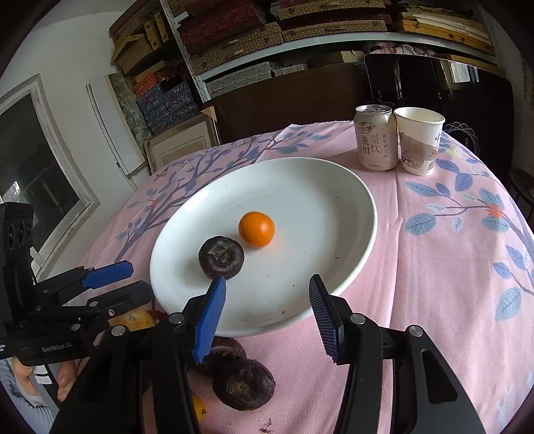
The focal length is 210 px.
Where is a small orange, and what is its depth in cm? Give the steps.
Location: (256, 229)
Endpoints: (244, 214), (268, 243)
Apparent span = √((268 − 244)² + (243 − 214)²) = 38 px
Physical span ≈ 3.9 cm
Distance = focal length × physical span / apparent span = 210 × 3.9 / 38 = 21.6 cm
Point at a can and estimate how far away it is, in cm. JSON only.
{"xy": [373, 137], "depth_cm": 23.0}
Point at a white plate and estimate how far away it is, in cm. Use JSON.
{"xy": [333, 187], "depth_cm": 24.3}
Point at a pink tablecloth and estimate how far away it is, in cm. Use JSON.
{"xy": [434, 267], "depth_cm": 13.5}
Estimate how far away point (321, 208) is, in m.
0.23
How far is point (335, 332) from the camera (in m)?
0.07
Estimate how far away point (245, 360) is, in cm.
12.0
